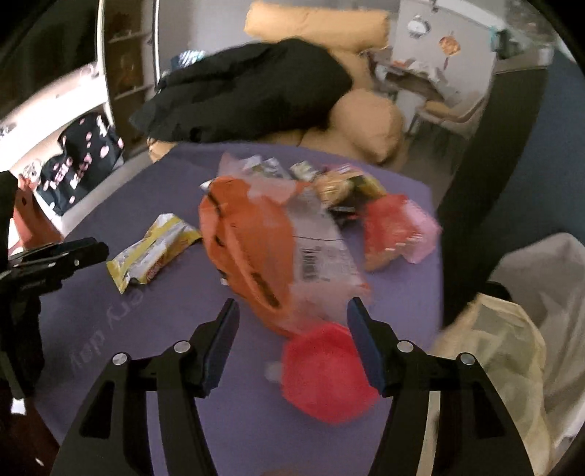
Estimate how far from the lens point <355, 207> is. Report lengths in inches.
9.8 in
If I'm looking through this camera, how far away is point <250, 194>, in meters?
0.176 m
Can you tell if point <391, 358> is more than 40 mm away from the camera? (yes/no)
yes
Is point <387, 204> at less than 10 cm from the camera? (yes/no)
no
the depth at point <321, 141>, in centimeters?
52.8 cm
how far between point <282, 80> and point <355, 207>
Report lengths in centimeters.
49.4 cm
